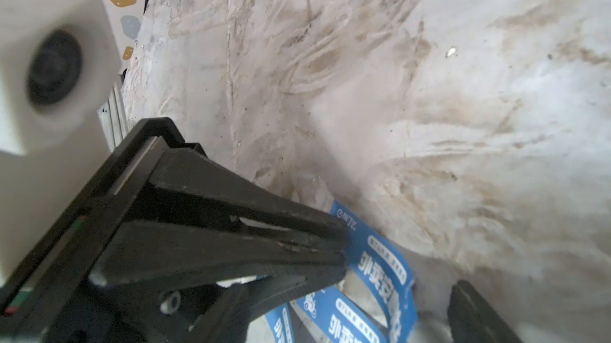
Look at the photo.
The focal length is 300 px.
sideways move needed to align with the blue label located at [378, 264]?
1.0 centimeters right

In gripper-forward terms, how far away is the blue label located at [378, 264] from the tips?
2.0 centimeters

